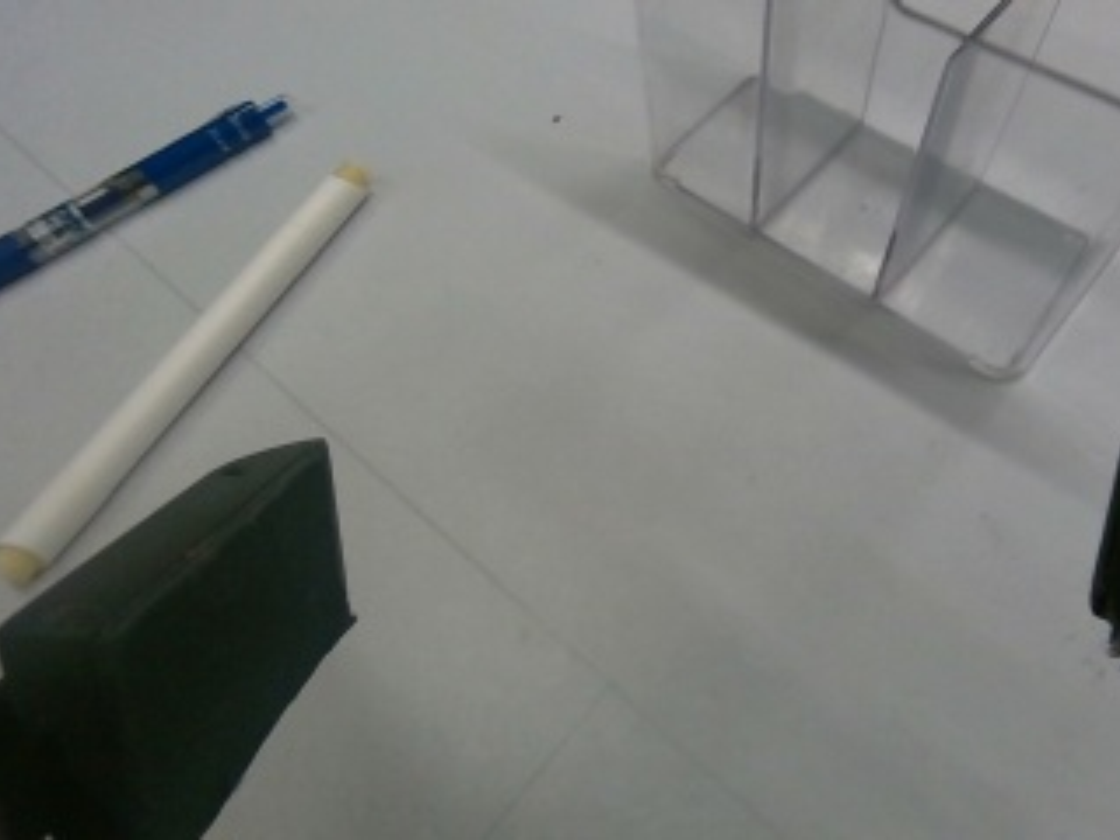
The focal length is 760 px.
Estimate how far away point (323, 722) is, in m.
0.174
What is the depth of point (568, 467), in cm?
19.9
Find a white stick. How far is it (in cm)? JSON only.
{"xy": [47, 526], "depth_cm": 19.1}
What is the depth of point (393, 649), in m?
0.181
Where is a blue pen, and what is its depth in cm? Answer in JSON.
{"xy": [236, 131], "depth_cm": 25.6}
